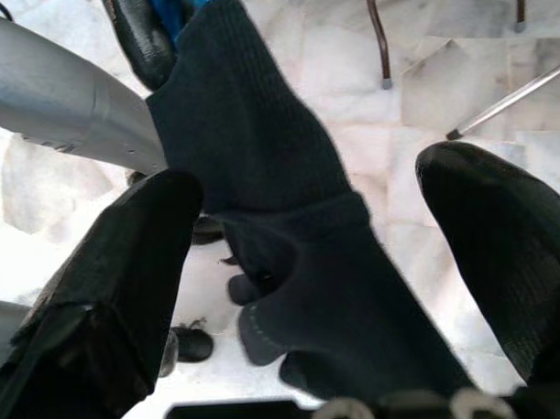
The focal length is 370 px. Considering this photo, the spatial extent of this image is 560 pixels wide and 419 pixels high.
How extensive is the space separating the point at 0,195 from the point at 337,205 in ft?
3.639

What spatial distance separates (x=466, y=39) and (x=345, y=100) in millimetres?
390

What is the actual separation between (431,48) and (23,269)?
46.28 inches

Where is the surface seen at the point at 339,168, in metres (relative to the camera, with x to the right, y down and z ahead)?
(0.015, -0.010, 0.095)

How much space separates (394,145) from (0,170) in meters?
1.002

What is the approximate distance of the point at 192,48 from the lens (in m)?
0.095

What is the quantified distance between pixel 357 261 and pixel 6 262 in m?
1.051

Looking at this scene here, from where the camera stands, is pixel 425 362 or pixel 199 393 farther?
pixel 199 393

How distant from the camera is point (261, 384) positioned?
2.489 ft

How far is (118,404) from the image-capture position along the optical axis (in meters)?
0.065

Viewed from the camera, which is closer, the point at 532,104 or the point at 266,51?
the point at 266,51

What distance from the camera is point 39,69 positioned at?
0.289 m

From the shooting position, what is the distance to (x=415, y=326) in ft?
0.291

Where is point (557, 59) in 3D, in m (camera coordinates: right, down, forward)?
(0.742, -0.400, 0.998)

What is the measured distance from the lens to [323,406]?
55 mm

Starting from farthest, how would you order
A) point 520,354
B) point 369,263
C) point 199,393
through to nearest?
point 199,393
point 369,263
point 520,354

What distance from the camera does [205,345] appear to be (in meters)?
0.755

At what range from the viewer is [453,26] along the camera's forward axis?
1.023m

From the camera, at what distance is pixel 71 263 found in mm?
63

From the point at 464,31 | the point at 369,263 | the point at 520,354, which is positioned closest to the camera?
the point at 520,354

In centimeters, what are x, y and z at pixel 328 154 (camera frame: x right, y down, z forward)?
(1.2, -1.4, 9.5)

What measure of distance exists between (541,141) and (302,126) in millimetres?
1066

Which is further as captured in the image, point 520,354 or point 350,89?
point 350,89
